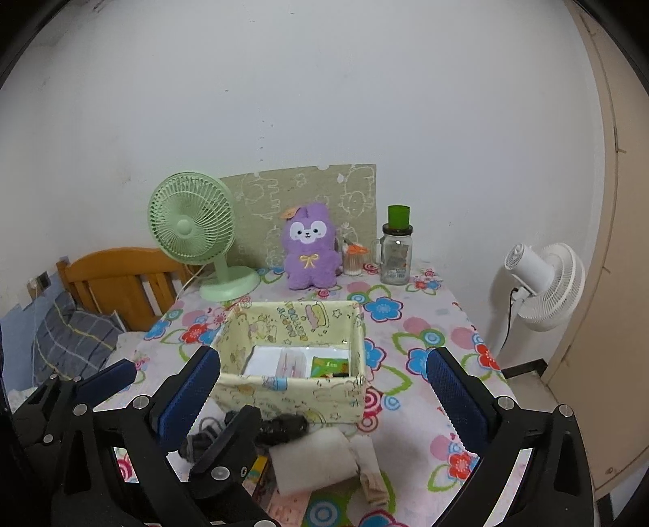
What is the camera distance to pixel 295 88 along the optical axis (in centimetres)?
51.6

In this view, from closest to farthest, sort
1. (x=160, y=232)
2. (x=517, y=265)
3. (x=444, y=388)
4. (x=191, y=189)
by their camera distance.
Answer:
(x=444, y=388), (x=191, y=189), (x=160, y=232), (x=517, y=265)

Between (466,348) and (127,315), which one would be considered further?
(127,315)

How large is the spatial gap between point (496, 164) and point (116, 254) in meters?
1.352

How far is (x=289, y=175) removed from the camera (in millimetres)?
634

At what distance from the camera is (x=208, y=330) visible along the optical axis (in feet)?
1.598

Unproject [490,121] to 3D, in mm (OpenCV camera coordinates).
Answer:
(498, -463, 508)

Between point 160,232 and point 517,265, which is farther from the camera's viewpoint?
point 517,265

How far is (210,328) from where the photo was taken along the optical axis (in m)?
0.495

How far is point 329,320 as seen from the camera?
38.6cm

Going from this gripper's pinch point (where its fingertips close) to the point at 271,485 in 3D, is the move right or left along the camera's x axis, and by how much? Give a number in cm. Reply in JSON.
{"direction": "left", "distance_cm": 6.1}

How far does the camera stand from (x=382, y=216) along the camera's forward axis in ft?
2.218

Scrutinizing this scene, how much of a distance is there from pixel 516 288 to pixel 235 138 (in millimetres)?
934

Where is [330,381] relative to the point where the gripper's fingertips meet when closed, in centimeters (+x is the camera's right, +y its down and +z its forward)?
(0.7, 7.2, 11.6)

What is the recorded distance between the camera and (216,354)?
10.5cm

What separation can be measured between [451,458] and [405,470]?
0.199 ft

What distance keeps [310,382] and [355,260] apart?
441 millimetres

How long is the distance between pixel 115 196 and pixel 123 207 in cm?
6.3

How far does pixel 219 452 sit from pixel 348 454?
8.62 inches

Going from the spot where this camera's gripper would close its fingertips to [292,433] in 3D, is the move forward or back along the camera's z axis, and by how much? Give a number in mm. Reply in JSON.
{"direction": "forward", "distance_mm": 114}

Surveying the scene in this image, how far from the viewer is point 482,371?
331 mm

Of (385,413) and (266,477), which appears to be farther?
(385,413)

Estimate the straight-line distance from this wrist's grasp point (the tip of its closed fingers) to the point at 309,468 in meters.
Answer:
0.189

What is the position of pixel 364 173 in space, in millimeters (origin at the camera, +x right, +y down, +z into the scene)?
(111, -280, 623)

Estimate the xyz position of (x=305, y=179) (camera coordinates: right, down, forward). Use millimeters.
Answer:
(-46, -265, 638)

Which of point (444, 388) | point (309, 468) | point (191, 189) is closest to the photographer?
point (444, 388)

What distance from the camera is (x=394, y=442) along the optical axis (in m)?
0.256
